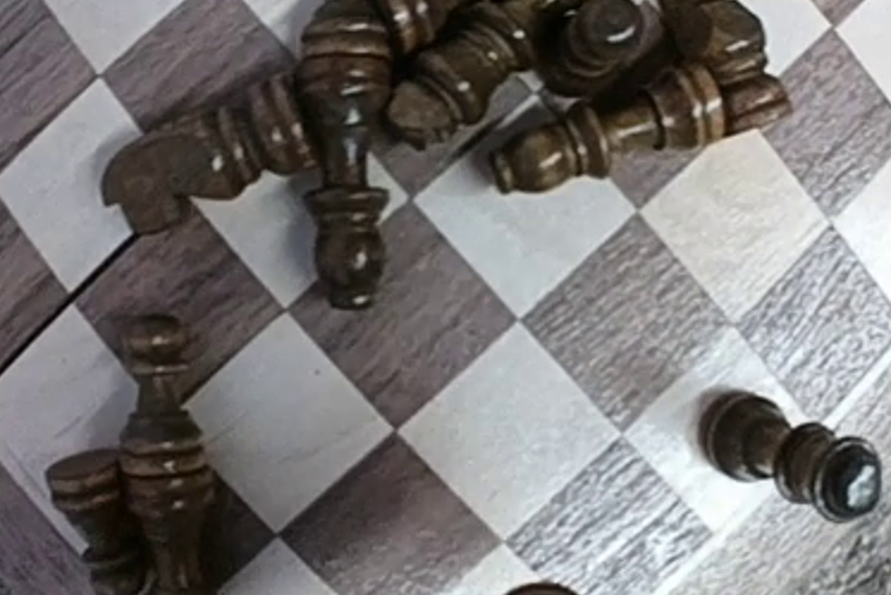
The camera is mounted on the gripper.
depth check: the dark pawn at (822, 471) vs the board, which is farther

board

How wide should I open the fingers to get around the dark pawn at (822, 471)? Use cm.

1.1

